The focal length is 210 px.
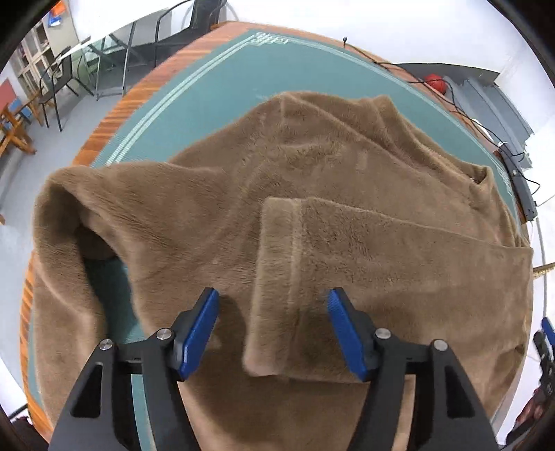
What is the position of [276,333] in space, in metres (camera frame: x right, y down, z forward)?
(0.001, 0.054, 0.110)

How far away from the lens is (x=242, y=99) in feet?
0.629

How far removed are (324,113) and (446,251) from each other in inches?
6.85

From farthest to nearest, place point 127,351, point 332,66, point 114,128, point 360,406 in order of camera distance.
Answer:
point 332,66
point 114,128
point 360,406
point 127,351

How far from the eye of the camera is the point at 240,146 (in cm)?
16.2

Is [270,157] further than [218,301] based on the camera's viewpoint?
Yes

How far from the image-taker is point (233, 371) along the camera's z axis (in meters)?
0.112

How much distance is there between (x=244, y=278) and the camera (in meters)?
0.131

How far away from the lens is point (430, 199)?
177mm

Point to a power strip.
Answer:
(520, 187)

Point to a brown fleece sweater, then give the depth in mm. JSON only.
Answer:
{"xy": [312, 180], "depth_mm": 160}

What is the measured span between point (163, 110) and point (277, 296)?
0.704 ft

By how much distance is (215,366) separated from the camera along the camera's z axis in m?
0.110

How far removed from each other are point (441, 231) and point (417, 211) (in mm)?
32

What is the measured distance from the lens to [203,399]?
9.9cm

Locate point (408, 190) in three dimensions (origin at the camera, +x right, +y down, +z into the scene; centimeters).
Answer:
(12.9, -4.3, 17.4)

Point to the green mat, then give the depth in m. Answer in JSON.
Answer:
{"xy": [215, 87], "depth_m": 0.197}

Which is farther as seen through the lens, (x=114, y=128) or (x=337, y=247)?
(x=114, y=128)

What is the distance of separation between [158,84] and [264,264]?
270 millimetres

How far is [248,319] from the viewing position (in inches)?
4.86
